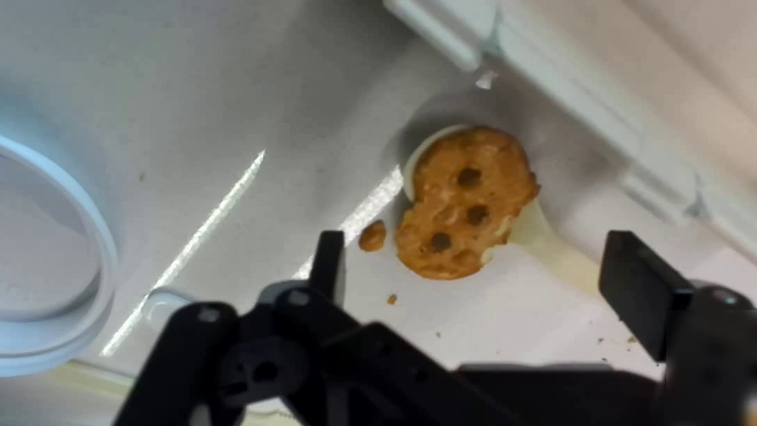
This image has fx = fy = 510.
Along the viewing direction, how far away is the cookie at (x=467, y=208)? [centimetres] 17.2 centimetres.
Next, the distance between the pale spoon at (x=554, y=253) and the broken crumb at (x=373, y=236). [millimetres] 69 millimetres.
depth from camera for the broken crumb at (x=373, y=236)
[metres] 0.185 metres.
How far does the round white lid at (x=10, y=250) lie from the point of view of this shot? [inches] 7.0 inches.
